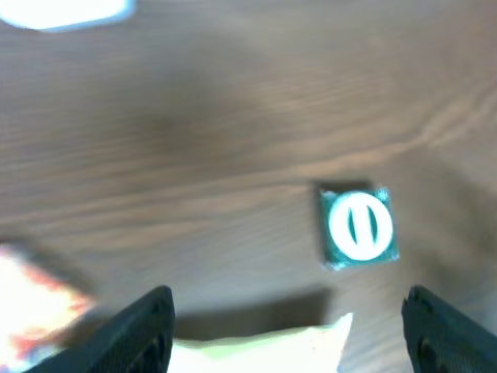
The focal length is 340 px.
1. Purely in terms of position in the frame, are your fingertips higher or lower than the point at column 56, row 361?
Higher.
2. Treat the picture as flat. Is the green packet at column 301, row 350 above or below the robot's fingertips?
Below.
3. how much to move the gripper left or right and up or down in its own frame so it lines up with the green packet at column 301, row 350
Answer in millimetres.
Right 11 millimetres; down 133 millimetres.
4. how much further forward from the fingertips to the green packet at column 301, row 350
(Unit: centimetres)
Approx. 8.9 centimetres.
